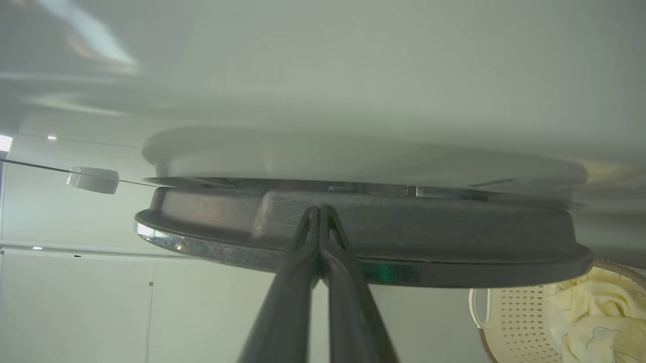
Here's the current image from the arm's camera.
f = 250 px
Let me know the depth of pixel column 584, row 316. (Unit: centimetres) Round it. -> 34 centimetres
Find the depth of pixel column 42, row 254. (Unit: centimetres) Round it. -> 79 centimetres
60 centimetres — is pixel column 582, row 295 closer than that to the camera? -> yes
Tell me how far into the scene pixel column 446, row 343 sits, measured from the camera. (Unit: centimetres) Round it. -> 72 centimetres
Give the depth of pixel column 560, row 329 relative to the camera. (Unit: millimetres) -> 361 millimetres
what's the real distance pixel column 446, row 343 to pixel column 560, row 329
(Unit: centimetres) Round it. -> 44 centimetres
